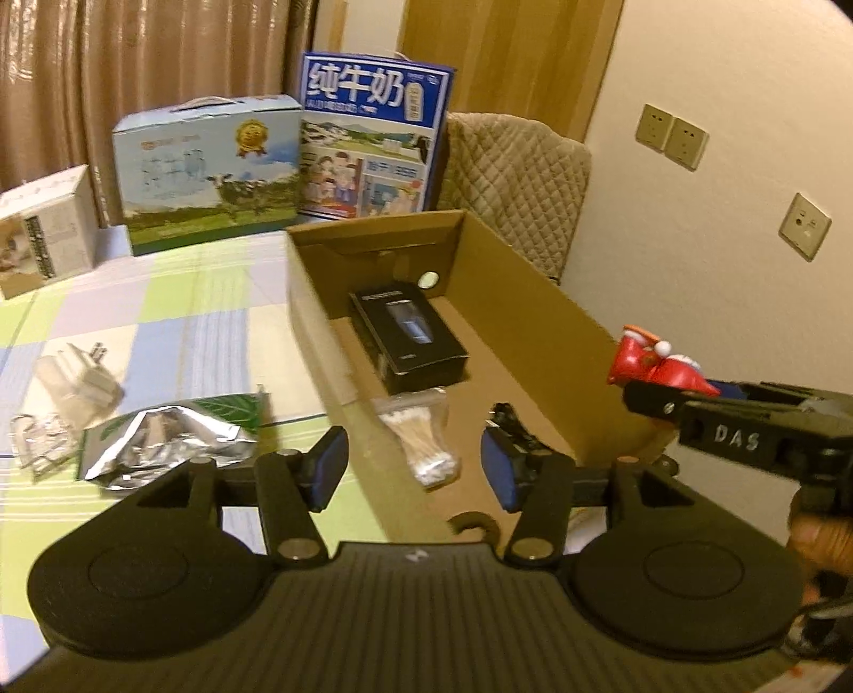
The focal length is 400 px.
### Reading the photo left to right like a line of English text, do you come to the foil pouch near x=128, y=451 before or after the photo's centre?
before

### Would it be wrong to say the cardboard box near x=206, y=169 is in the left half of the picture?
no

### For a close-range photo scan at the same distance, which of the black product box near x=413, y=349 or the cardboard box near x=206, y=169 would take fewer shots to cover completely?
the black product box

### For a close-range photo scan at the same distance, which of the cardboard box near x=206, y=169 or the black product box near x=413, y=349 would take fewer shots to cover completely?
the black product box

